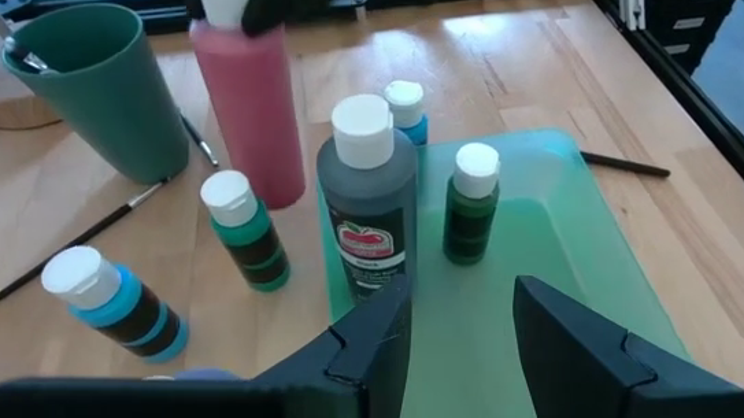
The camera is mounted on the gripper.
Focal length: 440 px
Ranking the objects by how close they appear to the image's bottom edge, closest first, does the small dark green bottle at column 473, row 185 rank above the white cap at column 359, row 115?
Yes.
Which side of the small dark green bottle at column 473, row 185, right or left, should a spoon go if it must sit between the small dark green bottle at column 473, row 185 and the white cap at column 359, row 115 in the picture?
Left.
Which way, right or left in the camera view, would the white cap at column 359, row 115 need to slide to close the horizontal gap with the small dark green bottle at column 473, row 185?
Right.
